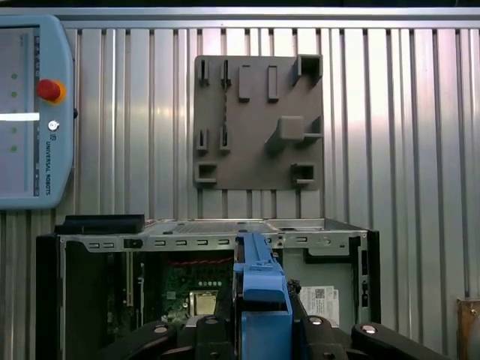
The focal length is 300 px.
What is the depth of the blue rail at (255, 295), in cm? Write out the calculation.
Actual span ≈ 2.5 cm
Edge pixels: (234, 295), (289, 295)
Span in the image = 289 - 234 = 55 px
Depth = focal length · actual span / span in the image = 300 · 2.5 / 55 = 13.6 cm
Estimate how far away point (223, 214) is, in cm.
47.8
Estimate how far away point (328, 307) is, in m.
0.322
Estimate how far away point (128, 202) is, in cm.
47.4
